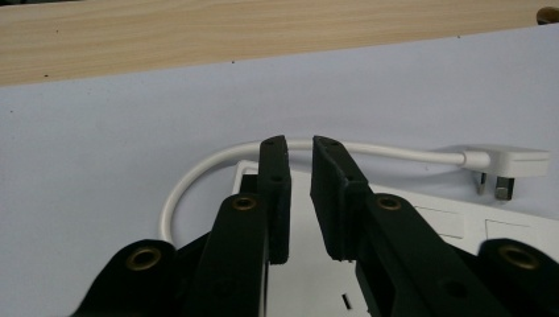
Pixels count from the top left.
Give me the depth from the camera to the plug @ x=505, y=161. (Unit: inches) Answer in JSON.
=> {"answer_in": 6.8}
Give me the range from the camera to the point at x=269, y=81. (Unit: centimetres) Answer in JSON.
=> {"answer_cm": 21.6}
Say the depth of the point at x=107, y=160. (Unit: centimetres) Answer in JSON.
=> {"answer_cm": 18.3}
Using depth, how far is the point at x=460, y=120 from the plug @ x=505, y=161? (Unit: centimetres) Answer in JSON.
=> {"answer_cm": 5.7}
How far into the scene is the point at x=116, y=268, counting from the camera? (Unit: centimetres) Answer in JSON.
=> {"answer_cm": 5.7}
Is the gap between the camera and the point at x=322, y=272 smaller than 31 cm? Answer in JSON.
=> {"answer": true}
